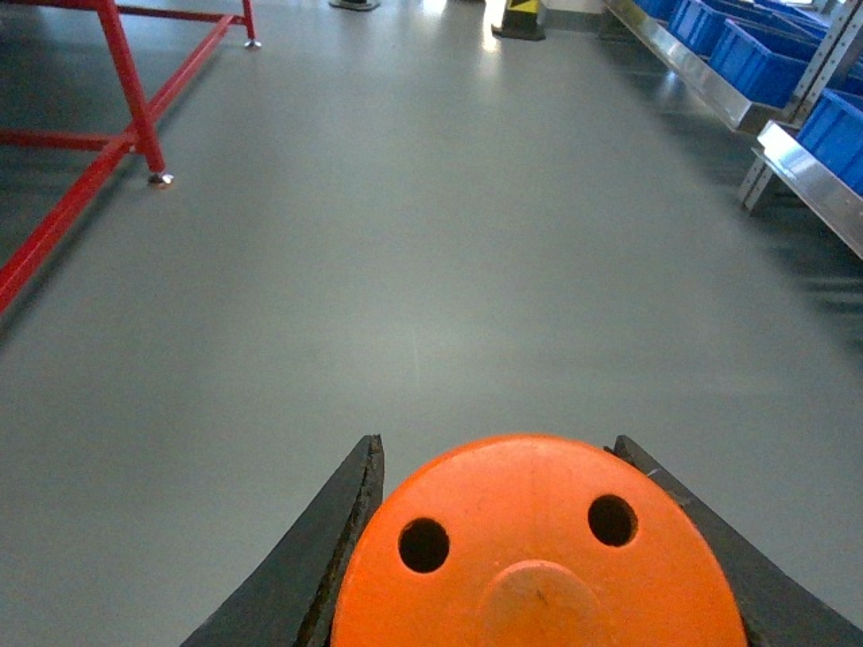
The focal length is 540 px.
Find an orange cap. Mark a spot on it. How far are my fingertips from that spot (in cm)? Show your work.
Where the fingertips would meet: at (488, 459), depth ≈ 10.1 cm
Orange cap: at (526, 539), depth ≈ 6.3 cm
Forward = object depth − fingertip depth = 6.3 − 10.1 = -3.8 cm
Right of the fingertips ≈ 0.1 cm
Down from the fingertips ≈ 0.1 cm
Total distance = √(forward² + right² + down²) = √((-3.8)² + 0.1² + 0.1²) = 3.8 cm
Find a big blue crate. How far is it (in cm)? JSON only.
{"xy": [831, 134], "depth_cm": 157.5}
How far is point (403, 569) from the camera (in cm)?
6.5
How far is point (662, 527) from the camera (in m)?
0.065
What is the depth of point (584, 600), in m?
0.061
